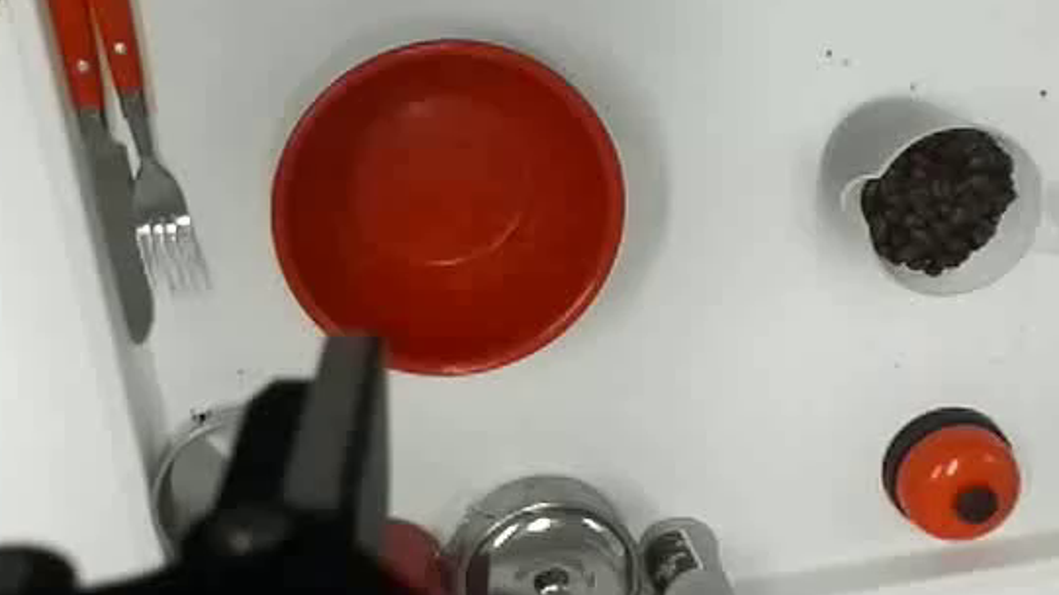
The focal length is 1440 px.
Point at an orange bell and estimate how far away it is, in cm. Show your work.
Pixel: (950, 458)
Endpoints: (906, 426), (1001, 522)
Size in the image = √((1001 - 906)² + (522 - 426)²) = 135 px
Actual size ≈ 6.9 cm
Distance from the camera = focal length × actual size / size in the image = 1440 × 6.9 / 135 = 73.6 cm
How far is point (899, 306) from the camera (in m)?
0.76
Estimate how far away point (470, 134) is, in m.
0.72
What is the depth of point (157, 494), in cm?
75.8
